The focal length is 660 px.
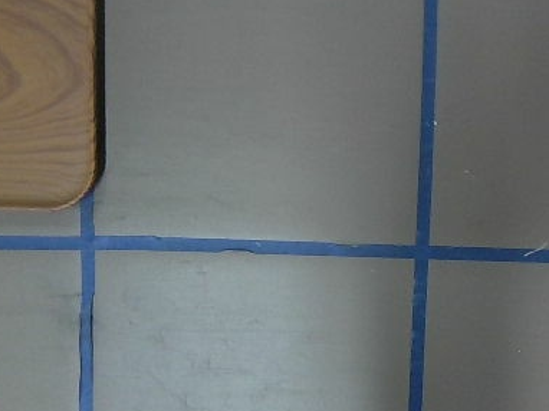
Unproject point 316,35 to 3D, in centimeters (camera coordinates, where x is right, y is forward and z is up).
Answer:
(3.0, 47.3, 12.0)

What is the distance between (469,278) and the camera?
467mm

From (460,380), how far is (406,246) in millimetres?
106

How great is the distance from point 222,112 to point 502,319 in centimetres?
25.0

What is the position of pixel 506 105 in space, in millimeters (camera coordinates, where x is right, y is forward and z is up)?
(164, 462, 71)

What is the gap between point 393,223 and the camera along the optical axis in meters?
0.471

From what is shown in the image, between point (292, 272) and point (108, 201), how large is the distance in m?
0.141

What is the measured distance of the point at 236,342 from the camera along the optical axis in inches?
19.05

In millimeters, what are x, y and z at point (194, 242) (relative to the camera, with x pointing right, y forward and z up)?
(-57, 484, -27)

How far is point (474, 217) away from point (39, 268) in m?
0.316

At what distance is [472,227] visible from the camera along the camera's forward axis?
1.530ft

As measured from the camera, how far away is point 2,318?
499 millimetres

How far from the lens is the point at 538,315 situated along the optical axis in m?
0.464

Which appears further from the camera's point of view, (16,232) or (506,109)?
(16,232)

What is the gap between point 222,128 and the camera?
0.480m

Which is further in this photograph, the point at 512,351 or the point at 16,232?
the point at 16,232

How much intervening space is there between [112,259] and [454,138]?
0.854 ft

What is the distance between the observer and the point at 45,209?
483 mm

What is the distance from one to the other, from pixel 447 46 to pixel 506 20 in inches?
1.76

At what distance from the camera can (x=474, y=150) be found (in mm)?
465
